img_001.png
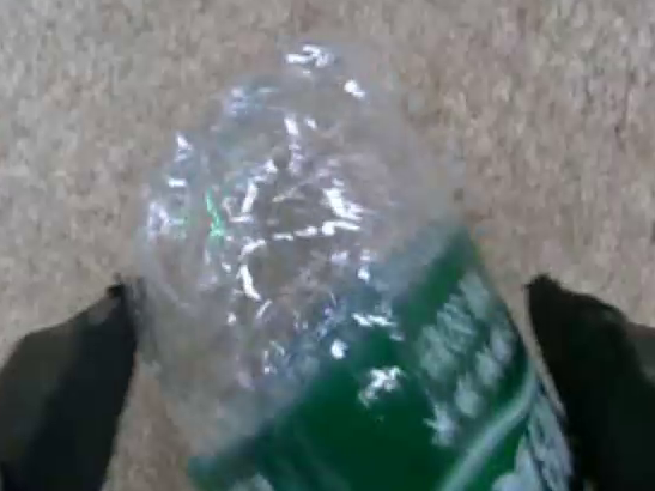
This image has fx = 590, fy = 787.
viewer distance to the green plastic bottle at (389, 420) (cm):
9.4
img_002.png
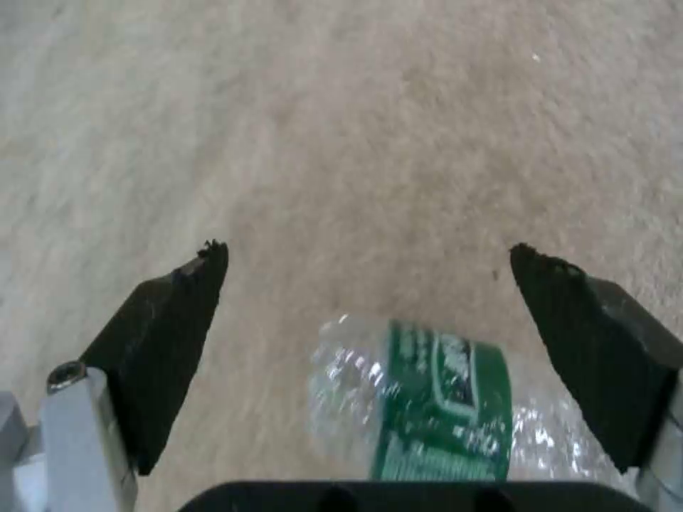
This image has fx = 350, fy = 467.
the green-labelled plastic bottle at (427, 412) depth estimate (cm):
13.9
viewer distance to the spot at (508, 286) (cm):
20.0
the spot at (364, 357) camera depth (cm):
15.2
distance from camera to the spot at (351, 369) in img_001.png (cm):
9.5
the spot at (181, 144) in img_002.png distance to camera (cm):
23.9
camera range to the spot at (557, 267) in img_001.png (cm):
14.1
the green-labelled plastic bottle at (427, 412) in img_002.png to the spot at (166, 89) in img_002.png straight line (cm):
23.7
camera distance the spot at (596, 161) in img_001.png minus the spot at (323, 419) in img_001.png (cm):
4.7
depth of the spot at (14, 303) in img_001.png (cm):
12.8
